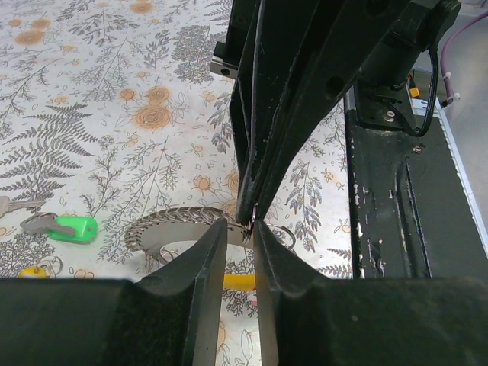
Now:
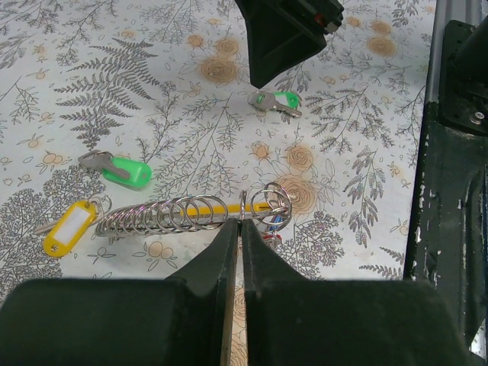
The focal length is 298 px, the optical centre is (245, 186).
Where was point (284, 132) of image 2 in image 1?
[222, 161]
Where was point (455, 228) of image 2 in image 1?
[391, 216]
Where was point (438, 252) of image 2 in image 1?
[380, 241]
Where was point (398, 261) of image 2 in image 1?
[345, 258]
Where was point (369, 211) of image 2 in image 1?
[312, 218]
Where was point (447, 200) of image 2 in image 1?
[379, 193]
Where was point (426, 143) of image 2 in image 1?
[352, 146]
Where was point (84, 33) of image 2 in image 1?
[16, 106]
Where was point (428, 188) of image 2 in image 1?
[361, 186]
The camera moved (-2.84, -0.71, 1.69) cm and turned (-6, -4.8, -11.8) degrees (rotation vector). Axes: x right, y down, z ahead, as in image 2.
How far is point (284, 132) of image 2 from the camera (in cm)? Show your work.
Same point in image 1: (222, 161)
Lens distortion: small
With the camera's turn undone = (222, 161) rotated by (6, 4.8, 11.8) degrees = (256, 128)
Disparity in x = 256 - 284 = -28 px
Pixels from centre = 256 - 245 = 11 px
Depth = (focal length × move right - pixels from centre × move ahead) / disparity = (298 × (-2.84) - 11 × 1.69) / (-28) = (-846.32 - 18.59) / (-28) = -864.91 / (-28) = 30.9 cm
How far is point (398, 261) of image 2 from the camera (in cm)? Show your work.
Same point in image 1: (345, 258)
Lens distortion: small
With the camera's turn undone = (345, 258) rotated by (6, 4.8, 11.8) degrees = (357, 249)
Disparity in x = 357 - 398 = -41 px
Pixels from centre = 357 - 245 = 112 px
Depth = (focal length × move right - pixels from centre × move ahead) / disparity = (298 × (-2.84) - 112 × 1.69) / (-41) = (-846.32 - 189.28) / (-41) = -1035.6 / (-41) = 25.3 cm
